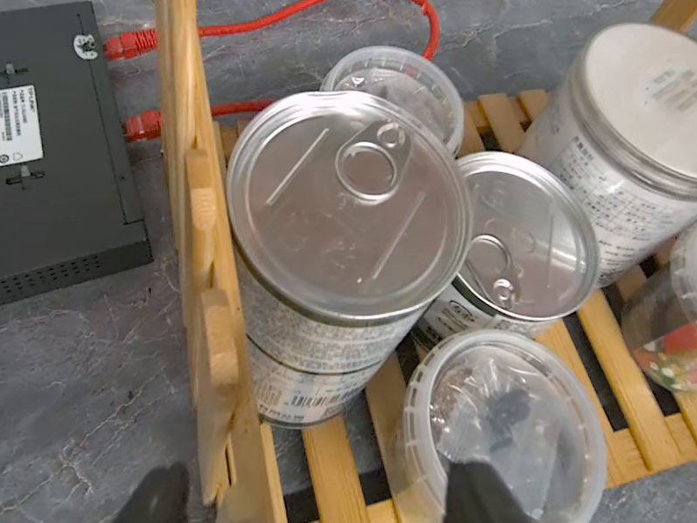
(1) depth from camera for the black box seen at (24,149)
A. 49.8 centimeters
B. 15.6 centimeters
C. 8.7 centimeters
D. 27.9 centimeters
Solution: D. 27.9 centimeters
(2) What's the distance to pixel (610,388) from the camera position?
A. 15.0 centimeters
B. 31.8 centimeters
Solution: B. 31.8 centimeters
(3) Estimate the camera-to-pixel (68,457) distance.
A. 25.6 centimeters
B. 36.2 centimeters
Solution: A. 25.6 centimeters
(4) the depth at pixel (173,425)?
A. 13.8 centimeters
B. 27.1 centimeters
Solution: B. 27.1 centimeters
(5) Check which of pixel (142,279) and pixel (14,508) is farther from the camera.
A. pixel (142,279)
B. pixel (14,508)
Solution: A. pixel (142,279)
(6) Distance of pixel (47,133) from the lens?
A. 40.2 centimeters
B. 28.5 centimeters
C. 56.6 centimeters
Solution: B. 28.5 centimeters
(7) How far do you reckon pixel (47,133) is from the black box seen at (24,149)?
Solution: 1.4 centimeters.
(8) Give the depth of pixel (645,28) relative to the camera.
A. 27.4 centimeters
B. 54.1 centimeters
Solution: A. 27.4 centimeters
